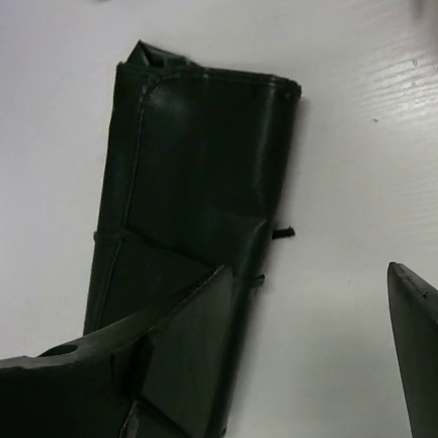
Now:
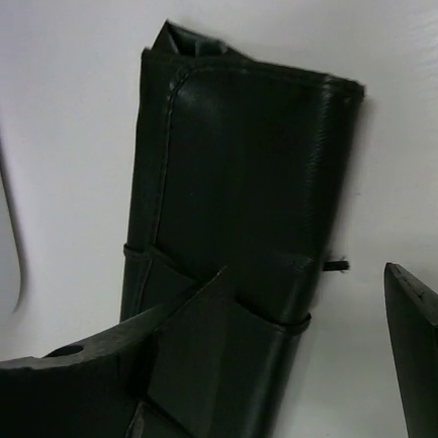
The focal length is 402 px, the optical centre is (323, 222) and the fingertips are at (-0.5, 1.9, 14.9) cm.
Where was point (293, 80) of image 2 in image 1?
[245, 81]
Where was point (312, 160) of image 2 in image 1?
[262, 143]
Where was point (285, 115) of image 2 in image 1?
[240, 107]
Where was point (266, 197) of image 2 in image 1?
[225, 175]
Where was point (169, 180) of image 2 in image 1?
[139, 169]
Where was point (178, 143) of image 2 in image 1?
[149, 136]
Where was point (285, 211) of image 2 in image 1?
[241, 185]
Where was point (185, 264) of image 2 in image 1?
[153, 239]
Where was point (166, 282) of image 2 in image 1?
[136, 258]
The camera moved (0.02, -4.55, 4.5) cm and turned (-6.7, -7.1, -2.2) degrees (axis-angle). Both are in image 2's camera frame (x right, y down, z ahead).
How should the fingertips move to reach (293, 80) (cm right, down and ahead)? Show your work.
In image 1: (245, 81)
Lens distortion: small
With the camera's turn undone = (245, 81) rotated by (6.7, 7.1, 2.2) degrees = (300, 26)
Parallax in y = 26 - 80 = -54 px
Pixels from centre = 26 - 222 = -196 px
Depth = (focal length * move down - pixels from centre * move ahead) / parallax = (402 * (-4.55) - (-196) * 4.5) / (-54) = (-1829.1 - (-882)) / (-54) = -947.1 / (-54) = 17.5 cm
Right of the camera = (x - centre x) * depth / focal length = (293 - 323) * 17.5 / 402 = -1.3 cm
Down from the camera = (y - centre y) * depth / focal length = (80 - 222) * 17.5 / 402 = -6.2 cm
From the fingertips = (right, down, depth) - fingertips = (-1.3, -6.2, 17.5) - (-0.5, 1.9, 14.9) = (-0.8, -8.1, 2.6) cm
Between the fingers? no
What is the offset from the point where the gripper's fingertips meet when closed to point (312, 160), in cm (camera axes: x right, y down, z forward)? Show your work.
In image 1: (262, 143)
Lens distortion: small
With the camera's turn undone = (262, 143) rotated by (6.7, 7.1, 2.2) degrees = (315, 92)
Parallax in y = 92 - 160 = -68 px
Pixels from centre = 92 - 222 = -130 px
Depth = (focal length * move down - pixels from centre * move ahead) / parallax = (402 * (-4.55) - (-130) * 4.5) / (-68) = (-1829.1 - (-585)) / (-68) = -1244.1 / (-68) = 18.3 cm
Right of the camera = (x - centre x) * depth / focal length = (312 - 323) * 18.3 / 402 = -0.5 cm
Down from the camera = (y - centre y) * depth / focal length = (160 - 222) * 18.3 / 402 = -2.8 cm
From the fingertips = (right, down, depth) - fingertips = (-0.5, -2.8, 18.3) - (-0.5, 1.9, 14.9) = (0.0, -4.7, 3.4) cm
Between the fingers? no
